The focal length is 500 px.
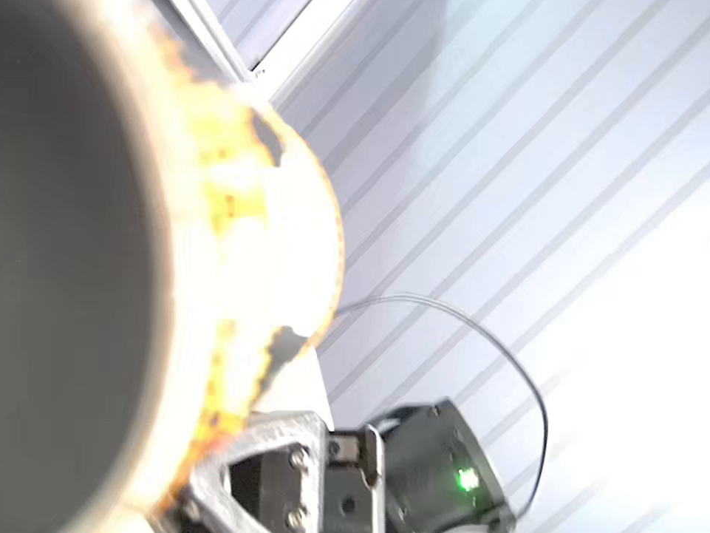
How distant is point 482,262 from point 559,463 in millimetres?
251

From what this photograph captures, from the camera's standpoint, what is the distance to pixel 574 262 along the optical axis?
0.70 meters

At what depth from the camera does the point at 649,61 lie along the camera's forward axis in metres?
0.73

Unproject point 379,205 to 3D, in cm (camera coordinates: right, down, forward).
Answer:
(2.5, -7.8, 74.2)

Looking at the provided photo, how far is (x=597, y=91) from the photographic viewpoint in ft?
2.39

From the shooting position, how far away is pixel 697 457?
655 mm

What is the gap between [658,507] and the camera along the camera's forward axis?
2.134 feet

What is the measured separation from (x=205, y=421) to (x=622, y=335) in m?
0.70

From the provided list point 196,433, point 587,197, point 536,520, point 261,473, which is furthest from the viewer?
point 587,197

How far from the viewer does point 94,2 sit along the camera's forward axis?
0.171 feet

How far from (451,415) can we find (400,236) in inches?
18.46

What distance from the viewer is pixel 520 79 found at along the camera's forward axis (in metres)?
0.74

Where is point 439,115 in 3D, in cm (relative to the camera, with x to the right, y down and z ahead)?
(10.4, -18.8, 75.0)

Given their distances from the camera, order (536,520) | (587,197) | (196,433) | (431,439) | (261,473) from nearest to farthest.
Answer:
1. (196,433)
2. (261,473)
3. (431,439)
4. (536,520)
5. (587,197)

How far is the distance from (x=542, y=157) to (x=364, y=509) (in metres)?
0.61

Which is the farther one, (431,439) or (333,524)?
(431,439)

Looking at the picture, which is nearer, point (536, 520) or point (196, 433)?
point (196, 433)

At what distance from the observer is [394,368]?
71.2 centimetres

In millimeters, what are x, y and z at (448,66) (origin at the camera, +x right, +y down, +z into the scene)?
(114, -250, 757)

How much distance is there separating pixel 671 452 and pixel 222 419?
0.71 meters

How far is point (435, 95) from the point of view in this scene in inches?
29.69

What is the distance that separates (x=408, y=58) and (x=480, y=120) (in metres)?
0.13
